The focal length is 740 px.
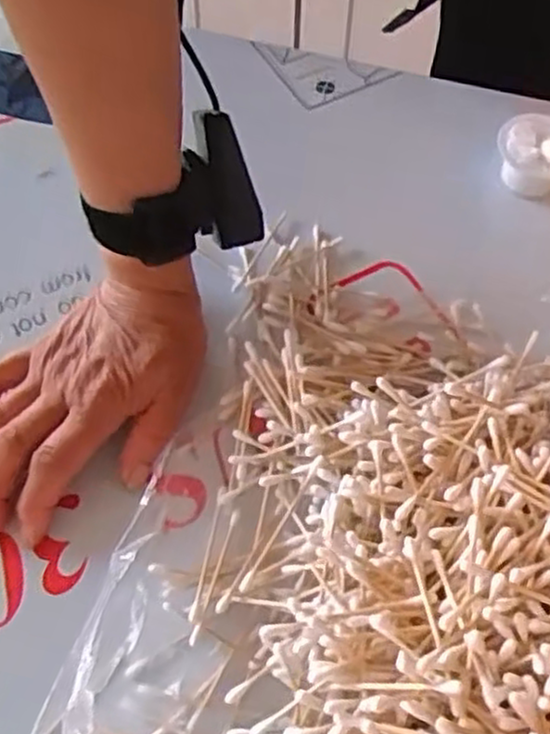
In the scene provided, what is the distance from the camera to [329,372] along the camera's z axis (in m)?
0.398

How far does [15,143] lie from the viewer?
49.7 centimetres

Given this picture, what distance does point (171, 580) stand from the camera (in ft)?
1.134

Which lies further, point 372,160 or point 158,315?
point 372,160

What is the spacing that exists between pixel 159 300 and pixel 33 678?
1.114 ft

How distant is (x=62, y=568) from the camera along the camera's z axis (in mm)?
359

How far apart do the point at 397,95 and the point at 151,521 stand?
1.201ft

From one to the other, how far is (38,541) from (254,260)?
0.206 metres

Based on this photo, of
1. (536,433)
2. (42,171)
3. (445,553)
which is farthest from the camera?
(42,171)

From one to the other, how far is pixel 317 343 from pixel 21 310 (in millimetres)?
174

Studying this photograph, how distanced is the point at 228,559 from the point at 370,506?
3.05 inches

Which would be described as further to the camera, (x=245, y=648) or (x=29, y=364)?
(x=29, y=364)

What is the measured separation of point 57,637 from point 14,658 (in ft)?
0.117

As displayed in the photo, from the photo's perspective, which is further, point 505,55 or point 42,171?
point 505,55

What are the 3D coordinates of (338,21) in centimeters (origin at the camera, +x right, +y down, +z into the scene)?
(8.0, -42.9, 94.9)

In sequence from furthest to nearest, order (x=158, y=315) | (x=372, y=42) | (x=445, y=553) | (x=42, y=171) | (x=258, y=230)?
(x=372, y=42) > (x=42, y=171) > (x=258, y=230) > (x=158, y=315) > (x=445, y=553)

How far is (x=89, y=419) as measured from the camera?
36.2 centimetres

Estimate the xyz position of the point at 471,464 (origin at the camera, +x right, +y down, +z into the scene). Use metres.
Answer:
(0.090, 0.045, 0.331)

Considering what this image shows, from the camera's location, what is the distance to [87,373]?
0.373 meters

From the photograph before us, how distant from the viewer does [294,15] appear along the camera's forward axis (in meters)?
0.761

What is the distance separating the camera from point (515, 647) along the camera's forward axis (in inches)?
10.83

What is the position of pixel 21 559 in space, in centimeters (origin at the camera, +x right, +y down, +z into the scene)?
(-12.4, 9.5, 36.2)

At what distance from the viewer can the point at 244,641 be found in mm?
339
